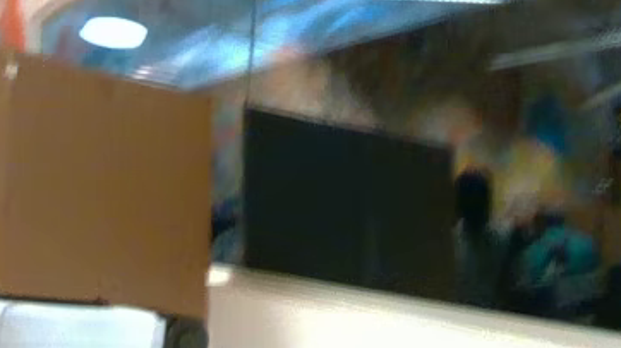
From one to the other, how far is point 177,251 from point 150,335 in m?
0.51

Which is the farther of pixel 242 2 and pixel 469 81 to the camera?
pixel 242 2

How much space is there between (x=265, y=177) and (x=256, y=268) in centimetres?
17.2

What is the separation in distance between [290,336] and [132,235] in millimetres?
328

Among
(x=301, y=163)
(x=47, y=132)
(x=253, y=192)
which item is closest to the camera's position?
(x=47, y=132)

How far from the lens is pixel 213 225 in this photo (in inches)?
42.50

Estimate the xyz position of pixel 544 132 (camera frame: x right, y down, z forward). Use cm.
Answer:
(65.8, -11.5, 156.2)

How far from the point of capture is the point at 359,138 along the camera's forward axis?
1223 millimetres

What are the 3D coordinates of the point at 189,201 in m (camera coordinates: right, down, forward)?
(-0.225, 0.052, 1.037)

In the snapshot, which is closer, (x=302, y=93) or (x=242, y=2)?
(x=242, y=2)

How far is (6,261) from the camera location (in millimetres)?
853

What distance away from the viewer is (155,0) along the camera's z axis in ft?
7.13

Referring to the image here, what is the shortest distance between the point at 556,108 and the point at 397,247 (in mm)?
661

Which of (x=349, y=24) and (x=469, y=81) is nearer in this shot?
(x=469, y=81)

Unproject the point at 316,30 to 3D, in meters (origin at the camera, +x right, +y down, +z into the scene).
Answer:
(0.024, -0.566, 2.216)

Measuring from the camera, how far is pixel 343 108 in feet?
7.08

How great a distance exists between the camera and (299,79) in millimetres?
2371

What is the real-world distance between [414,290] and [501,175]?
1.758 ft

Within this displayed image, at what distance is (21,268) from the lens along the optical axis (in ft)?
2.84

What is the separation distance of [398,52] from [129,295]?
1.37 meters

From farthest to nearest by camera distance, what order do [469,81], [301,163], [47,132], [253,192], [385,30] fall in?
[385,30] → [469,81] → [301,163] → [253,192] → [47,132]

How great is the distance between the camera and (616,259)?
4.496ft

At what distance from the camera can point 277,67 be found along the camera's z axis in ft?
8.15
